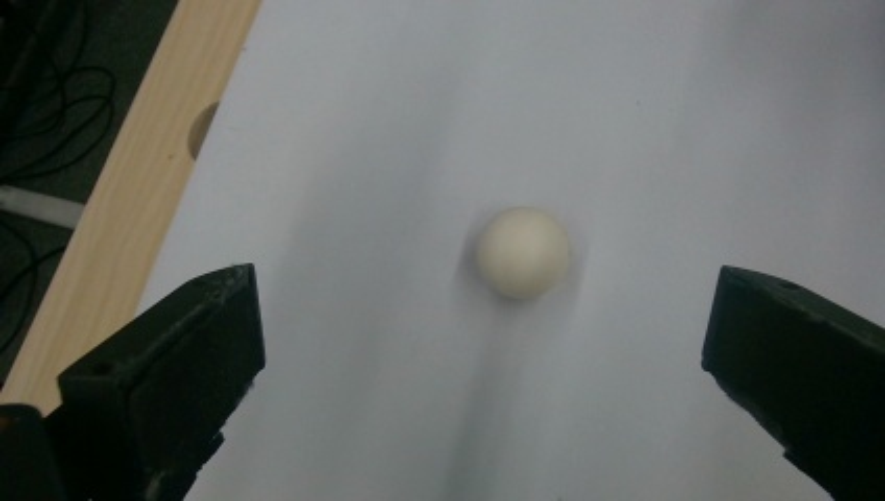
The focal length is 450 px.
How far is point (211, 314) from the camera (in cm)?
7.0
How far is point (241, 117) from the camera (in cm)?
28.3
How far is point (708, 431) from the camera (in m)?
0.184
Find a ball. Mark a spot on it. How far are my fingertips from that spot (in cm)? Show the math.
Where the fingertips would meet: at (483, 276), depth: about 11.2 cm
Ball: at (524, 253), depth: about 18.3 cm
Forward = object depth - fingertip depth = 18.3 - 11.2 = 7.1 cm
Right of the fingertips: about 2.3 cm
Down from the fingertips: about -0.5 cm
Distance = sqrt(forward^2 + right^2 + down^2) = sqrt(7.1^2 + 2.3^2 + (-0.5)^2) = 7.5 cm
